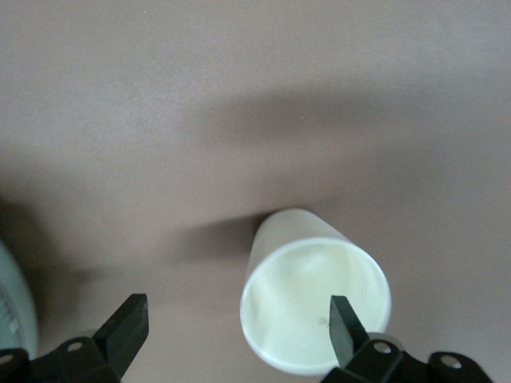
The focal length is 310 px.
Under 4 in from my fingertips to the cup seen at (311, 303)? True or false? true
